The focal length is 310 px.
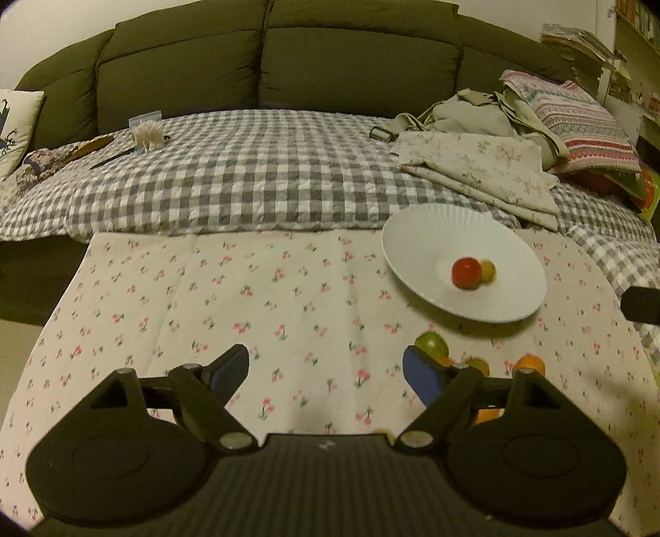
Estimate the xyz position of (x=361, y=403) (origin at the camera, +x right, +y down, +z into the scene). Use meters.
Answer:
(0.030, 0.106, 0.243)

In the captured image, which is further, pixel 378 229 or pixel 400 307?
pixel 378 229

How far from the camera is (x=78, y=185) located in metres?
0.397

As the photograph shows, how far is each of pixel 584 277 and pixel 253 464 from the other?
0.492m

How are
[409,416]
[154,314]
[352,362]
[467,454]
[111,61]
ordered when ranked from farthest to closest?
[111,61] > [154,314] > [352,362] > [409,416] > [467,454]

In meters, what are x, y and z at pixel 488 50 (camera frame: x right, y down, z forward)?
(0.522, -0.729, 0.676)

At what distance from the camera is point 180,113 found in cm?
73.5

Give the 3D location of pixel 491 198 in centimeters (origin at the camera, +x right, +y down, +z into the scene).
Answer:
(26.5, -12.7, 43.1)

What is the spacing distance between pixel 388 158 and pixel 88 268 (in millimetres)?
504

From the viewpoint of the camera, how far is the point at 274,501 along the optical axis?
0.141ft

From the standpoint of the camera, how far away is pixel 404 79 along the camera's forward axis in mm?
711

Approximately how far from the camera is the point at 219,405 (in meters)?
0.075

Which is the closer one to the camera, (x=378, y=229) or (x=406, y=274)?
(x=406, y=274)

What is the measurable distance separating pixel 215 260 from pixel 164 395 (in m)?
0.304

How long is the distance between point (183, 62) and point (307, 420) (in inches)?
38.00

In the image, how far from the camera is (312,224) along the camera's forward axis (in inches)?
15.91

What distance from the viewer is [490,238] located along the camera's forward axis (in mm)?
382

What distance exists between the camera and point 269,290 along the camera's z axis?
334mm

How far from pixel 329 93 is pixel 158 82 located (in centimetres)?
52.5

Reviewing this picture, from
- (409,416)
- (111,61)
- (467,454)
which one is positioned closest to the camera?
(467,454)

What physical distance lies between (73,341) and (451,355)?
41.4 cm

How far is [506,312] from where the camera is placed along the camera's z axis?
282 millimetres

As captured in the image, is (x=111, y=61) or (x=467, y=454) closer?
(x=467, y=454)
